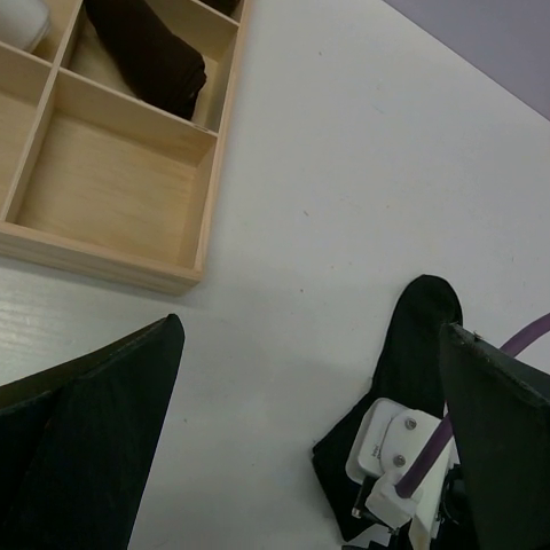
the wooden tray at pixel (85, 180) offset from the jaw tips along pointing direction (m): 0.170
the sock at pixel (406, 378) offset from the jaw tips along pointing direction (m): 0.119
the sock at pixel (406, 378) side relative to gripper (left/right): right
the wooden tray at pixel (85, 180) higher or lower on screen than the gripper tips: higher
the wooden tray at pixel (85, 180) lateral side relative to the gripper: left
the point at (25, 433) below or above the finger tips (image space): below
